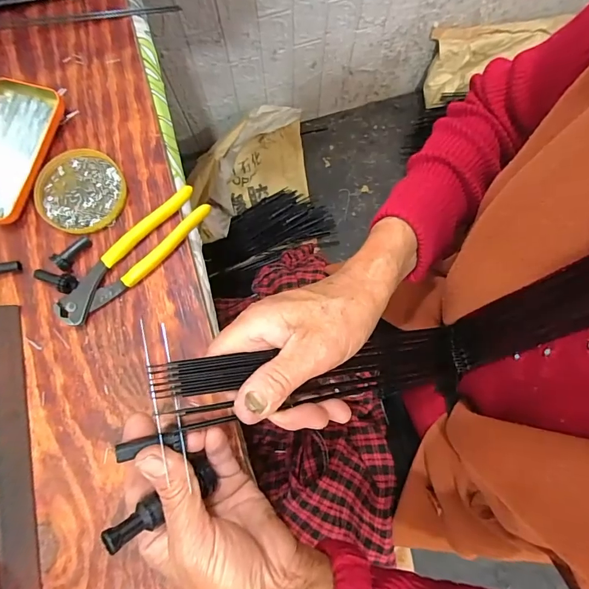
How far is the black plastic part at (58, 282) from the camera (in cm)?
36.6
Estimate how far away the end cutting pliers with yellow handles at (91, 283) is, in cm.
37.1
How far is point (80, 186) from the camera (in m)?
0.382
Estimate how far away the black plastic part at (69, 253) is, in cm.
37.4
